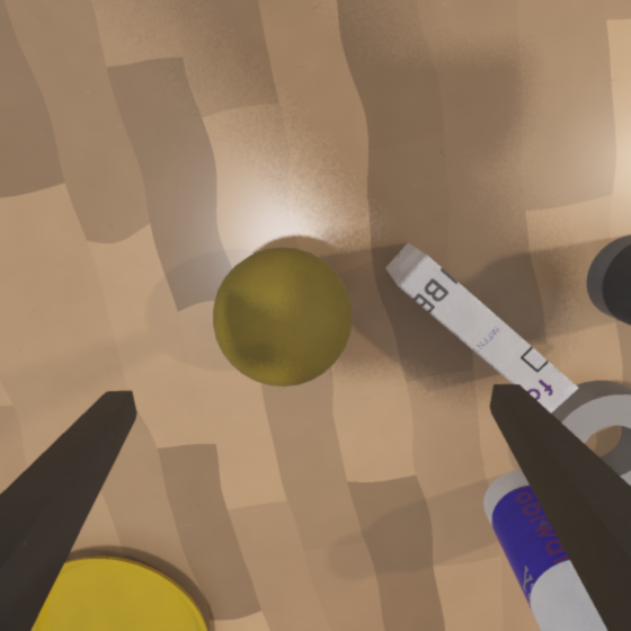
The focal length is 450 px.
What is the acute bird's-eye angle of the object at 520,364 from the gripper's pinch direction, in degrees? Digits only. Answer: 41
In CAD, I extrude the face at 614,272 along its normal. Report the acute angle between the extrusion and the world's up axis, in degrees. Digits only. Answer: 90
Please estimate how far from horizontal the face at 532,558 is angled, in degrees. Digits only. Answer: 90
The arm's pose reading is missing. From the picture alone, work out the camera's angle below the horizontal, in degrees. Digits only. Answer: 75
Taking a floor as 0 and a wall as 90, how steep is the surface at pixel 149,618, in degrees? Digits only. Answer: 0
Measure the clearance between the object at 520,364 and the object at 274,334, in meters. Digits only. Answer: 0.022
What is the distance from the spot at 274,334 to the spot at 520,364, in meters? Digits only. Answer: 0.109
